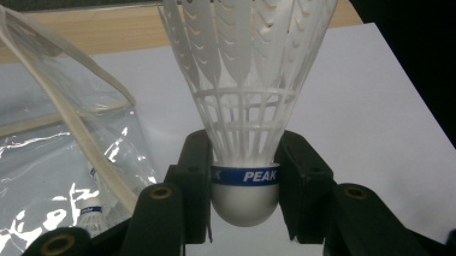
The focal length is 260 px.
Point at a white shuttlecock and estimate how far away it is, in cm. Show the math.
Pixel: (90, 222)
Endpoints: (77, 221), (103, 214)
Size in the image = √((103 - 77)² + (221 - 214)²) = 27 px
Real size ≈ 2.9 cm
Depth = focal length × real size / size in the image = 260 × 2.9 / 27 = 27.9 cm
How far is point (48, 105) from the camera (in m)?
0.33
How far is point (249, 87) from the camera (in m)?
0.08
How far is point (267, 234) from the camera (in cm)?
35.4
